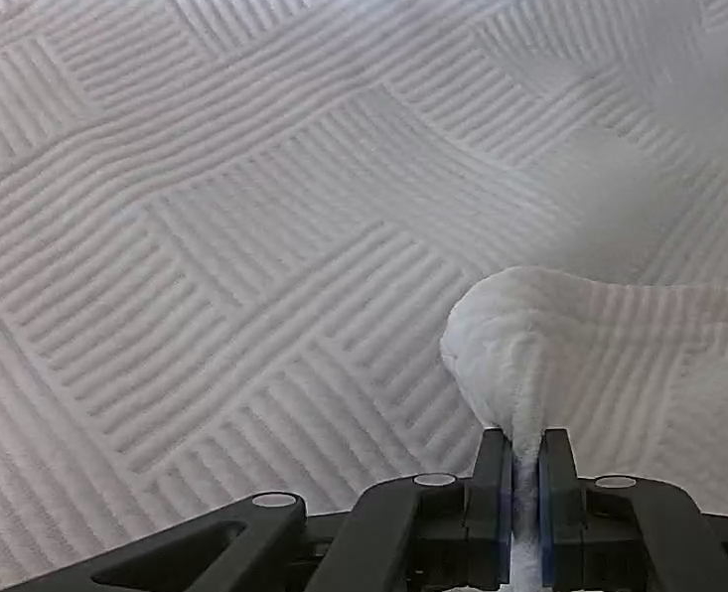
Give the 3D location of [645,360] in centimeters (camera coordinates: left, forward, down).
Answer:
(-7.2, 18.2, 1.7)

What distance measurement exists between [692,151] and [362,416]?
197 millimetres

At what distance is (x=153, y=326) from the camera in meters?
0.171

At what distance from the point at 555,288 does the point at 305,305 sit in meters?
0.063

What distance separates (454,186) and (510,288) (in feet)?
0.213

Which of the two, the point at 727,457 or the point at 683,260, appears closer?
the point at 727,457

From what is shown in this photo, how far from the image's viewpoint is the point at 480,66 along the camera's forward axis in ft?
0.888

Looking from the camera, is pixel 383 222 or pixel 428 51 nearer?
pixel 383 222

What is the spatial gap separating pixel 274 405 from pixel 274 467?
0.016 m

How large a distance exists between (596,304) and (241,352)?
0.089 meters

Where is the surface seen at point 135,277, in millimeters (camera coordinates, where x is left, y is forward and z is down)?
(57, 177, -4)

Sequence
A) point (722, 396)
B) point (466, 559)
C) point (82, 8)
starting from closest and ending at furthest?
1. point (466, 559)
2. point (722, 396)
3. point (82, 8)

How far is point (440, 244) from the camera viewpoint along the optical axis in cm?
21.3

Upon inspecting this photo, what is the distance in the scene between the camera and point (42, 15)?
22.5 centimetres

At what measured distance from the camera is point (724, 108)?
0.312 metres

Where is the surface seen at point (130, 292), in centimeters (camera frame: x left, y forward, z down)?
(5.7, 17.5, 0.0)

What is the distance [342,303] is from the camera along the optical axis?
0.191m

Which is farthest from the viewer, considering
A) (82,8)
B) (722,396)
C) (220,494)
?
(82,8)

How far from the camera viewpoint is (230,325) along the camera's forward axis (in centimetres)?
17.8

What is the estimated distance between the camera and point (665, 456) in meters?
0.169

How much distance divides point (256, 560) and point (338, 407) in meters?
0.091

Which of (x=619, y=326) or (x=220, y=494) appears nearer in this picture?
(x=220, y=494)

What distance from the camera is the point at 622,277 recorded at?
0.226 m
